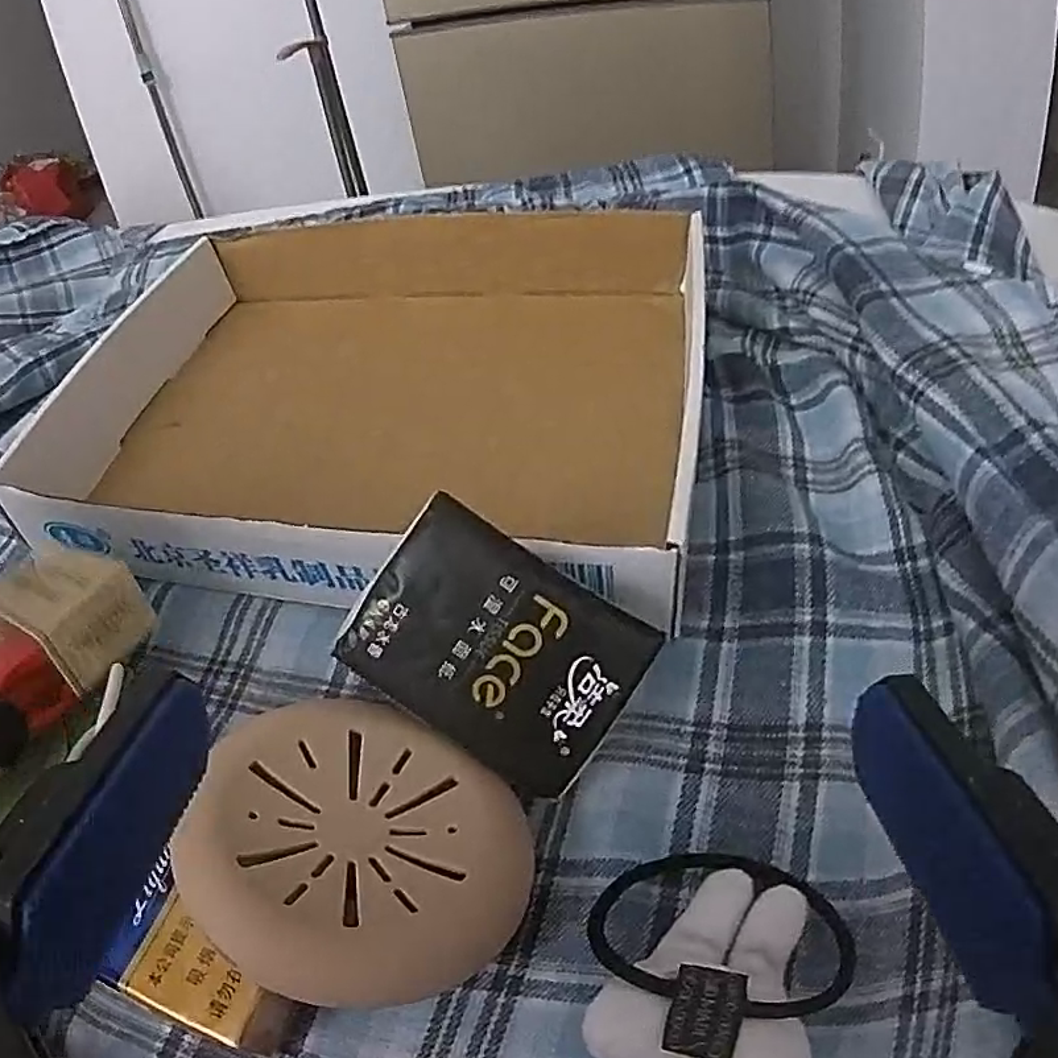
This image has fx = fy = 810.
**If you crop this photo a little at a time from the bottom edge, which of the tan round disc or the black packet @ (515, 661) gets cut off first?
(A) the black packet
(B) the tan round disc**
(B) the tan round disc

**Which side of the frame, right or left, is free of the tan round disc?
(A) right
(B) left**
(A) right

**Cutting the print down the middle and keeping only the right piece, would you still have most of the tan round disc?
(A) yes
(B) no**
(B) no

